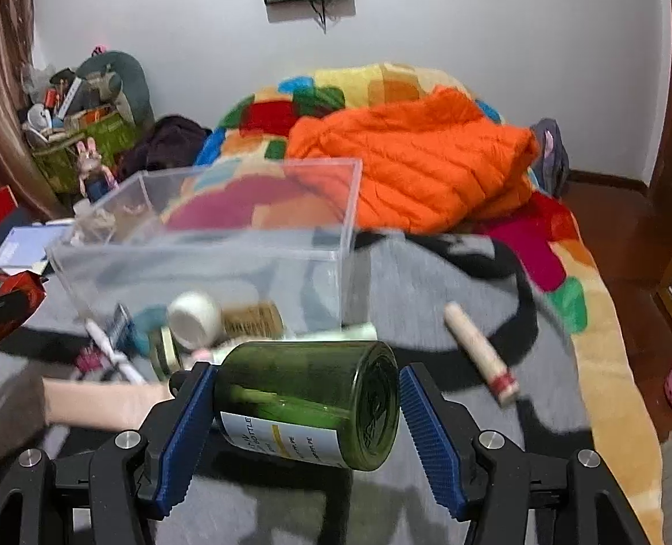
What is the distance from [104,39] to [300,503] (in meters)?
2.280

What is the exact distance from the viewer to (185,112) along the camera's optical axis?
67.34 inches

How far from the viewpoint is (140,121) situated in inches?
62.78

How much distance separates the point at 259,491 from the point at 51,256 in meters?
0.256

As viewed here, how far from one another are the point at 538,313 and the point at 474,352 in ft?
0.259

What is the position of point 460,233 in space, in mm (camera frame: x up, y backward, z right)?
(64, -552, 203)

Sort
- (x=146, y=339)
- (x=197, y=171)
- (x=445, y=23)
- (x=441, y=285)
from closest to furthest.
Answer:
(x=146, y=339), (x=441, y=285), (x=197, y=171), (x=445, y=23)

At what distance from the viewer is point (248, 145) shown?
2.625 ft

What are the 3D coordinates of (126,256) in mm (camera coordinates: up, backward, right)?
(13, -225, -151)

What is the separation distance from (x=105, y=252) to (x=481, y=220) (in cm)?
54.8

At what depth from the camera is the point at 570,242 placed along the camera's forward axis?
0.530m

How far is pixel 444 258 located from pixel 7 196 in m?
1.307

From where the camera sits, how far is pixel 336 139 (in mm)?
618

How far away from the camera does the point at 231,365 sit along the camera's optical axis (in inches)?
4.50

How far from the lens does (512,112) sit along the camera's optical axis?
5.211 ft

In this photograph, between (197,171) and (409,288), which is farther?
(197,171)

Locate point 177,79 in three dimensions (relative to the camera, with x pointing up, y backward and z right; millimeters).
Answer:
(1062, -1578, -836)

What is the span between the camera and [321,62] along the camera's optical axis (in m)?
1.539

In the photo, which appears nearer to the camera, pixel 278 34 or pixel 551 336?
pixel 551 336

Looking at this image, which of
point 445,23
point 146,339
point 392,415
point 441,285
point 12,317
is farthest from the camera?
point 445,23

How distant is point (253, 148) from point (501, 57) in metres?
1.437

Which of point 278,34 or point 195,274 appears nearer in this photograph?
point 195,274

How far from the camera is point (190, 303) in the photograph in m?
0.221
